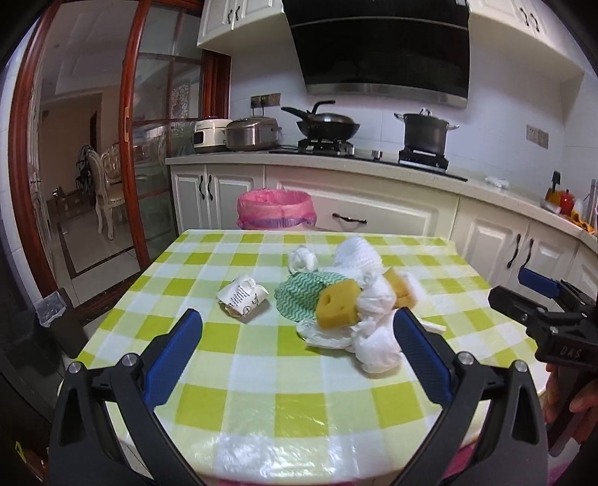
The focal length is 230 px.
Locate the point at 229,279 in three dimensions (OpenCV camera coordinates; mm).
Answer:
(-135, 64, 437)

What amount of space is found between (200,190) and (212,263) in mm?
792

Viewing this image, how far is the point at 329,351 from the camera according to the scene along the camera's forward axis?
0.287 m

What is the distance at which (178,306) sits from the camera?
13.82 inches

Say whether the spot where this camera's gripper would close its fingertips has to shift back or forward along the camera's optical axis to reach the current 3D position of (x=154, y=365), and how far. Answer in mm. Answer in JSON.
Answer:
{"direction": "back", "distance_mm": 63}

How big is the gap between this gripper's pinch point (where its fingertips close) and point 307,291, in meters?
0.206

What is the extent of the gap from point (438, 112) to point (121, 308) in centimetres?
149.7

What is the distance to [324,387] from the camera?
237mm

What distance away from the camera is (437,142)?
736mm

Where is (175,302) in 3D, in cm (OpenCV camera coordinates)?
(-21.7, 9.9, 36.0)

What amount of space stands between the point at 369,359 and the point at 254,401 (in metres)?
0.141

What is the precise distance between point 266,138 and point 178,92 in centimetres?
84.0

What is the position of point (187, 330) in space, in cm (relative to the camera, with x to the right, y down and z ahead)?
(-5.4, 4.0, 9.7)

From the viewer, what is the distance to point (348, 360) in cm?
27.3

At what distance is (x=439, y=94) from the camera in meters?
0.796

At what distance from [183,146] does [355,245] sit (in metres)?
1.618

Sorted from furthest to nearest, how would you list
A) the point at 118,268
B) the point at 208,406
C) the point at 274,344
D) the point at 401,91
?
the point at 118,268 > the point at 401,91 > the point at 274,344 > the point at 208,406

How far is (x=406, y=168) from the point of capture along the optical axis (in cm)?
64.5

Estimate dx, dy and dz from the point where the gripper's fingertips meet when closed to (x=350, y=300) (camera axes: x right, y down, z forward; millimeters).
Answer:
(61, 28, 130)

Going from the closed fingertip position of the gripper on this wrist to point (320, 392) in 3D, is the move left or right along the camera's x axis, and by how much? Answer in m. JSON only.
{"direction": "right", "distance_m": 0.026}

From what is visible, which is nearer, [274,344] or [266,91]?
[274,344]

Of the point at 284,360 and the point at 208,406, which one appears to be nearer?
the point at 208,406

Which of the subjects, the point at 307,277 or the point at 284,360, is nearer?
the point at 284,360

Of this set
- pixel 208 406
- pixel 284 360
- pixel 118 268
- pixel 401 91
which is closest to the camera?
pixel 208 406

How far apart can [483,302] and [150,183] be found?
178.1 centimetres

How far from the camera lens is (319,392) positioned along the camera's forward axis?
230 mm

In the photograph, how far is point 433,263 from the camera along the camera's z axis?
1.687 ft
